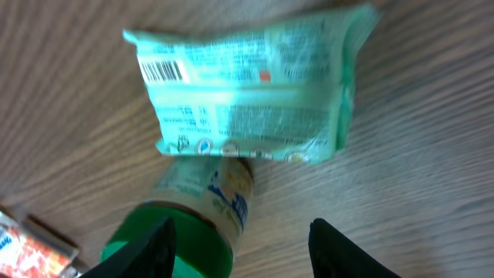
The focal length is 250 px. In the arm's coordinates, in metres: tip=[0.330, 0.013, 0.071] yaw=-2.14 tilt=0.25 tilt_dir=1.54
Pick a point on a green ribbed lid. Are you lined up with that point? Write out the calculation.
Green ribbed lid: pixel (203, 258)
Where the gripper would land: (264, 157)
Offset right in the image ≈ -0.020 m
Offset up in the image ≈ -0.028 m
Image right, in the arm's axes = (cos(yaw), sin(yaw)) = (cos(-2.14), sin(-2.14)) = (-0.539, -0.842)
Image up, in the arm's axes = (-sin(yaw), cos(yaw)) = (0.842, -0.539)
Move = offset right × image right + offset up × image up = -0.020 × (-0.539, -0.842) + (-0.028) × (0.842, -0.539) = (-0.013, 0.032) m
New position = tip + move = (0.330, 0.013) + (-0.013, 0.032) = (0.317, 0.045) m
Distance to move = √((-0.013)² + 0.032²) = 0.035 m
Lined up (within 0.02 m)? 0.035 ≥ 0.02, so no
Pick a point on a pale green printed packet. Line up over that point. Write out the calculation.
Pale green printed packet: pixel (251, 89)
Where the gripper would land: (264, 157)
Offset right in the image ≈ -0.009 m
Offset up in the image ≈ 0.033 m
Image right, in the arm's axes = (cos(yaw), sin(yaw)) = (cos(-2.14), sin(-2.14)) = (-0.539, -0.842)
Image up, in the arm's axes = (-sin(yaw), cos(yaw)) = (0.842, -0.539)
Move = offset right × image right + offset up × image up = -0.009 × (-0.539, -0.842) + 0.033 × (0.842, -0.539) = (0.033, -0.010) m
New position = tip + move = (0.330, 0.013) + (0.033, -0.010) = (0.363, 0.003) m
Distance to move = √(0.033² + (-0.010)²) = 0.034 m
Lined up already (within 0.02 m)? 0.034 ≥ 0.02, so no
